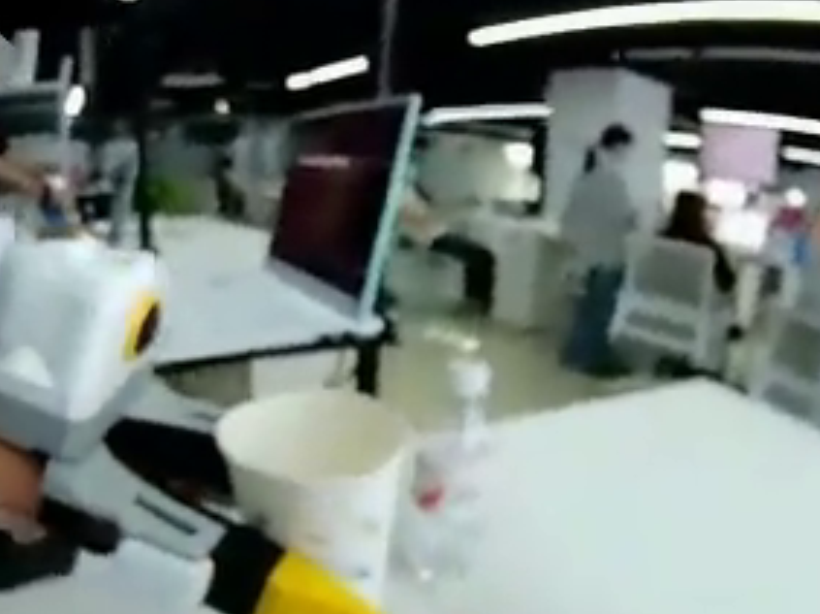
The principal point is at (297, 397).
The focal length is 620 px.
Express the location of the laptop relative to the camera as a 3D vector in centimeters, with the axes being x right, y down, z forward.
=> [-0.7, -13.8, 74.0]
Suppose the camera sits at the origin with axes x right, y down, z forward. Where, in centimeters, is the bottle?
=> [9.3, 8.9, 44.8]
Give three numbers, x, y, z, in centimeters: the position of the cup relative to the camera, with axes x right, y down, z forward.
=> [-0.2, 2.3, 23.6]
